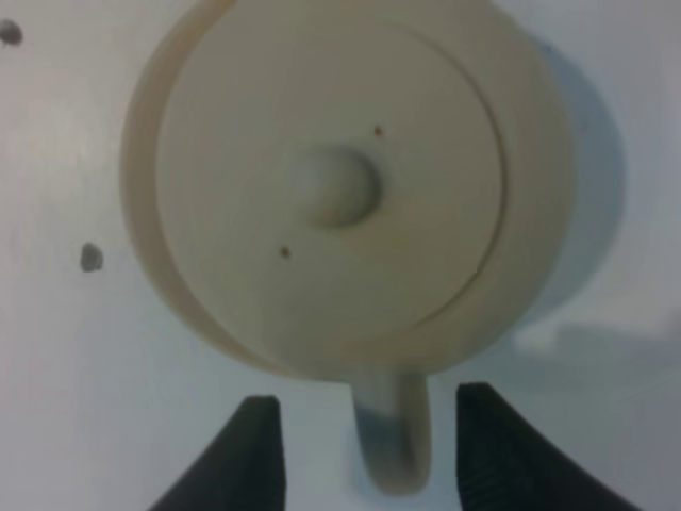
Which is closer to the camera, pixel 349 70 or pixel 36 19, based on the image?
pixel 349 70

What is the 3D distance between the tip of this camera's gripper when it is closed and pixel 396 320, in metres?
0.019

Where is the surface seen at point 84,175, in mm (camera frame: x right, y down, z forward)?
(-73, -23, 185)

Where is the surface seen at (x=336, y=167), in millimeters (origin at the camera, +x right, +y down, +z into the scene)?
(-1, -15, 112)

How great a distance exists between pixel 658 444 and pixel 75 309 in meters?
0.171

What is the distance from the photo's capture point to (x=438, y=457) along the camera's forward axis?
190mm

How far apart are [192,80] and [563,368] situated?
0.126 metres

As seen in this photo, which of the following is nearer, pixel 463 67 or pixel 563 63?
pixel 463 67

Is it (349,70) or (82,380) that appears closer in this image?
(349,70)

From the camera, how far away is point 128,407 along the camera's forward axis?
0.639 ft

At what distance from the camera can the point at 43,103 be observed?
0.183 meters

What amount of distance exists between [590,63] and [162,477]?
169 mm

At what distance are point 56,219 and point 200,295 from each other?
0.082 m

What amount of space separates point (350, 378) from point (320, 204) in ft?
0.121

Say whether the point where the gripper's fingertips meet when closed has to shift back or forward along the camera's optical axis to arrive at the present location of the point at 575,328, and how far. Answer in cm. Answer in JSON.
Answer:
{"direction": "forward", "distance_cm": 6.0}

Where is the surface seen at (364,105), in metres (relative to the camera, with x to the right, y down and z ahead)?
(0.004, -0.026, 0.114)

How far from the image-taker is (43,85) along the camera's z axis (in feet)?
0.598

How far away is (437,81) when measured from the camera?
0.115 metres

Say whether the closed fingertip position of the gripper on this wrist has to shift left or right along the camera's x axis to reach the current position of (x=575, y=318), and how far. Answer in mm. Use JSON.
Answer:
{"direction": "right", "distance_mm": 61}

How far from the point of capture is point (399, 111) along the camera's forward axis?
0.114m

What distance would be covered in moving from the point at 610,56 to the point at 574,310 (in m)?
0.068

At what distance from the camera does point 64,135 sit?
18.4 cm

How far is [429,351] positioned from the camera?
0.418ft

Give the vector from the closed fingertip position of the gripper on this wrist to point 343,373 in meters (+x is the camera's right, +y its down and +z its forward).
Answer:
(-0.002, -0.007, 0.008)

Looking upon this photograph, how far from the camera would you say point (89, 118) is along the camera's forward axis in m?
0.183
